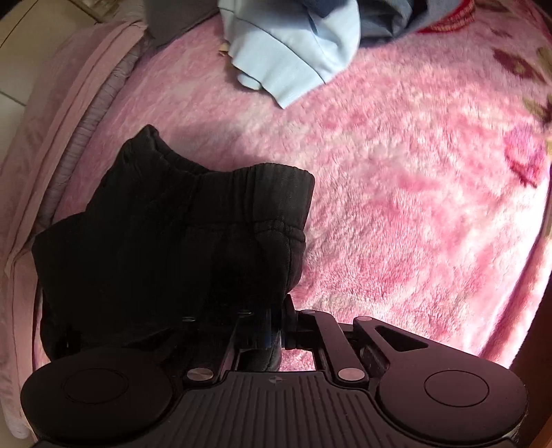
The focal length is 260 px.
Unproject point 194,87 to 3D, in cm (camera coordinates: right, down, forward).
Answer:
(-13.3, -24.7, 35.4)

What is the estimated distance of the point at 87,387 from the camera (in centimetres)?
4.3

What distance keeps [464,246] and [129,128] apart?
556 millimetres

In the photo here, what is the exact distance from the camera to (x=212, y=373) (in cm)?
5.8

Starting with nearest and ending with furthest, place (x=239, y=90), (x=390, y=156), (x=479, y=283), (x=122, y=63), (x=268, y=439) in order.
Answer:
(x=268, y=439), (x=479, y=283), (x=390, y=156), (x=239, y=90), (x=122, y=63)

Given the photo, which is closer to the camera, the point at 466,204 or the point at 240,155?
the point at 466,204

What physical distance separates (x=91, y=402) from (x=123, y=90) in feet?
2.428

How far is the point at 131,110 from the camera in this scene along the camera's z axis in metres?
0.448

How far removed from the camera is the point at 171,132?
0.345m

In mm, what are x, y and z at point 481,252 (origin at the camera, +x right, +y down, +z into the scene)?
(133, 9, 129)

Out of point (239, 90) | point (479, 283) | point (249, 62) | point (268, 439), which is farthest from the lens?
point (239, 90)

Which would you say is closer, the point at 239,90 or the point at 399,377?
the point at 399,377

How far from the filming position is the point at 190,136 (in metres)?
0.315

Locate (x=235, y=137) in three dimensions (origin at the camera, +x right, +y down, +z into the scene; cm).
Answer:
(-4.4, -11.1, 26.5)

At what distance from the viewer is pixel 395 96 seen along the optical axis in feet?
0.590

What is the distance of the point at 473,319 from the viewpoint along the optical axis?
0.126 m

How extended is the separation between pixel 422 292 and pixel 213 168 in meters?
0.234

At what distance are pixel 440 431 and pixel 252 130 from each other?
0.898 feet

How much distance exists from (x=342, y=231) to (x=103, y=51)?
70.1 cm

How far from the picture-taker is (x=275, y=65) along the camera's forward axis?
0.723 feet

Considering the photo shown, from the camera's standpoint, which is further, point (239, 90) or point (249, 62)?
point (239, 90)

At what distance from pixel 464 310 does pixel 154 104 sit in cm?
53.8

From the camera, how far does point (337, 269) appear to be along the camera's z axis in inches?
6.90
